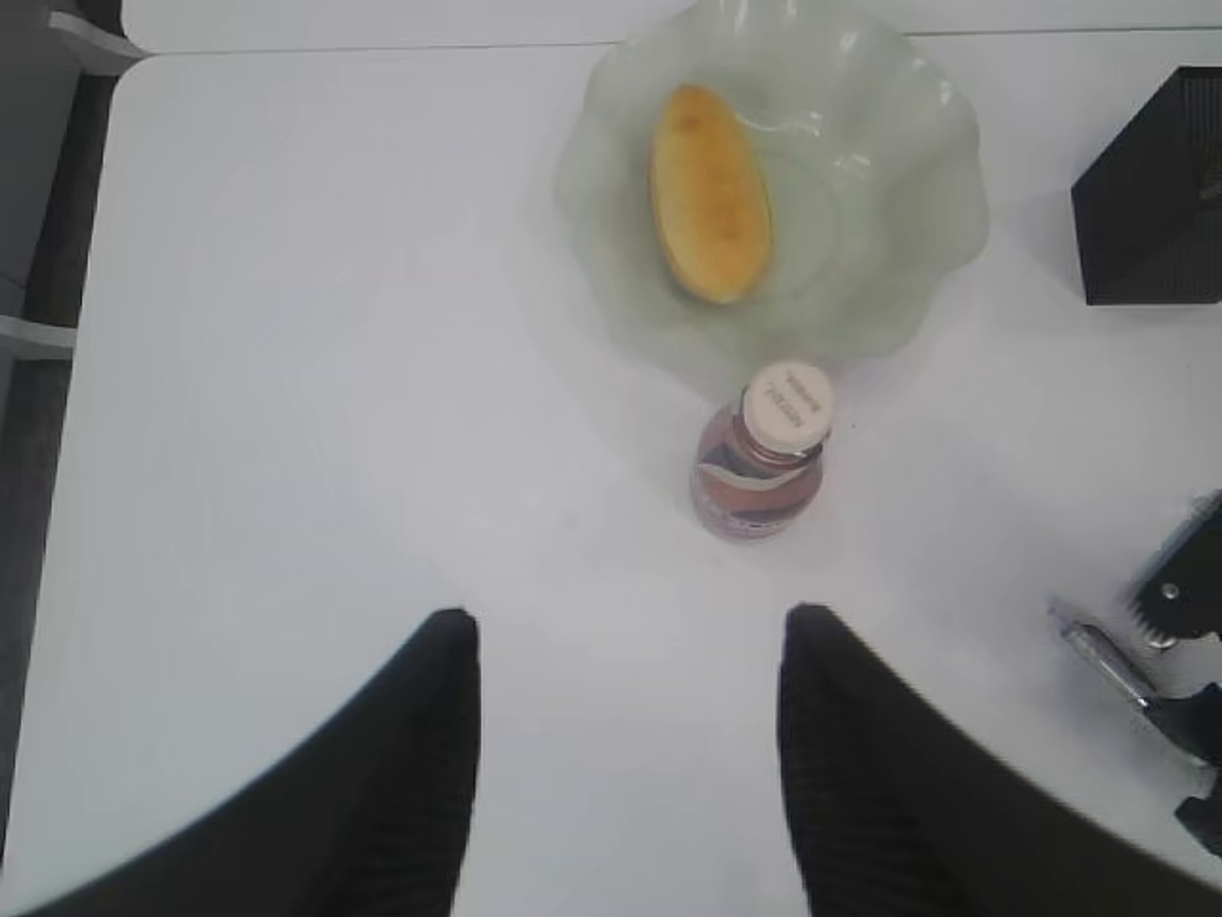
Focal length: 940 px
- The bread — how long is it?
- 11.8 cm
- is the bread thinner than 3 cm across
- Nope
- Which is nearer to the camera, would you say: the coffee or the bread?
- The coffee
